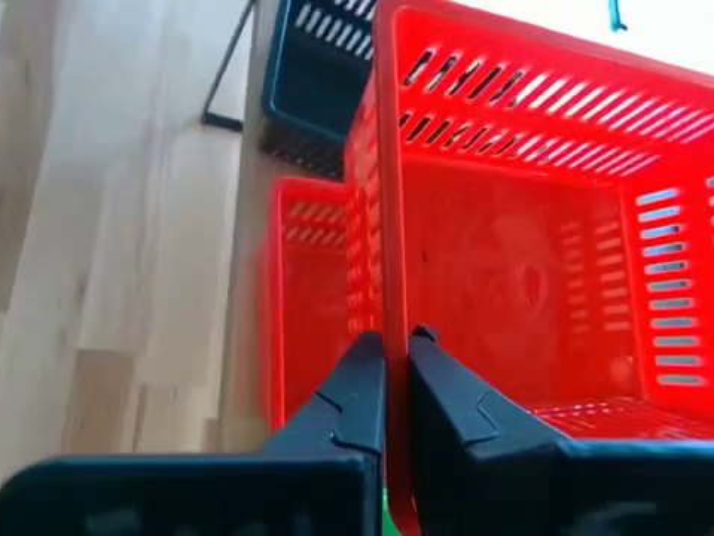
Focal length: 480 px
<question>Find out if point column 27, row 149 is farther than 0.2 m from the camera</question>
<answer>yep</answer>
<question>Of point column 91, row 43 and point column 253, row 410, which one is farther from the camera? Reply in plain English.</question>
<answer>Probably point column 91, row 43.</answer>
<question>Find the distance between point column 253, row 410 and point column 253, row 215. No need to be exact. Reply in plain English.</question>
<answer>Somewhere around 0.10 m.</answer>
<question>If I'm looking through this camera, how far away is point column 439, row 395? No need to be exact. Reply in plain English.</question>
<answer>The camera is 0.07 m from point column 439, row 395.</answer>
<question>Is it the case that point column 253, row 215 lies farther from the camera than point column 119, row 204?</question>
<answer>nope</answer>
<question>Estimate the distance from the camera to point column 161, row 142. No need to be exact. Reply in plain English.</question>
<answer>Looks like 0.39 m.</answer>
<question>What's the spatial distance between point column 161, row 142 and point column 439, row 395? No need to be exact. Reply in plain English.</question>
<answer>Roughly 0.38 m in a straight line.</answer>
